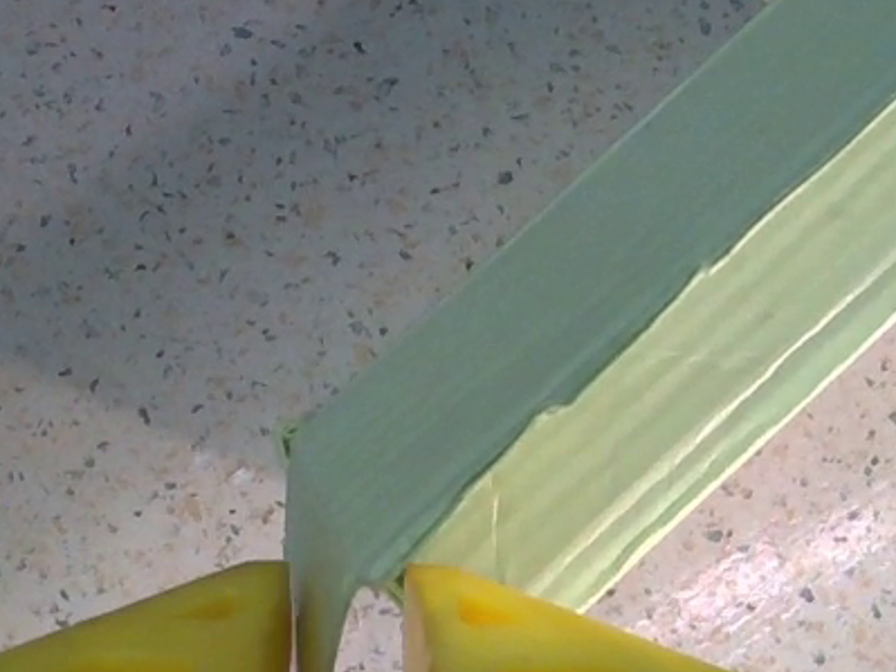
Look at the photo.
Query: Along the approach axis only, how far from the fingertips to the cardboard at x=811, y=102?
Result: Roughly 3.2cm.
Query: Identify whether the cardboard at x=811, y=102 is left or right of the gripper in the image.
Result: Right.
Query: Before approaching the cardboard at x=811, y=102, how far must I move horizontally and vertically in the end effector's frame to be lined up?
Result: 5.3cm right, 4.7cm up.
